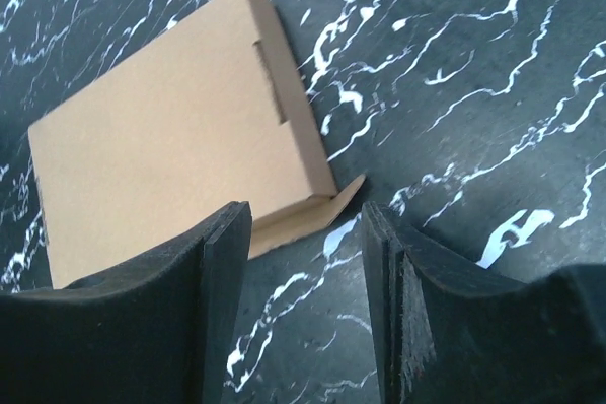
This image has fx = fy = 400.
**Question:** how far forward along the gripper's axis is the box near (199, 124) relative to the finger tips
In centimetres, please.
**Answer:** 7.9cm.

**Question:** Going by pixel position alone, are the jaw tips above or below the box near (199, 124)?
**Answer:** The jaw tips appear below the box near (199, 124) in the photo.

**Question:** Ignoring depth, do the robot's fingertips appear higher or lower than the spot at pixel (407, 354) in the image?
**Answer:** In the image, the robot's fingertips appear higher than the spot at pixel (407, 354).

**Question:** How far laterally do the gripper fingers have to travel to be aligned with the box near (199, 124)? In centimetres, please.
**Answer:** Around 6.1cm to the left.

